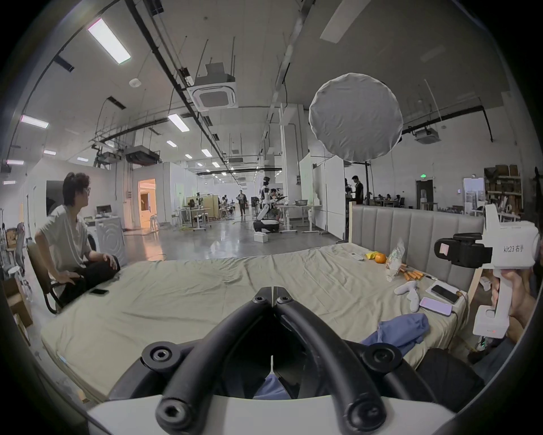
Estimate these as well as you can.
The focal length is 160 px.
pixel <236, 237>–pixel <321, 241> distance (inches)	87
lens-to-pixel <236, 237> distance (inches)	168
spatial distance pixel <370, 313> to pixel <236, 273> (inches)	29
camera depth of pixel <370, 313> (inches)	19
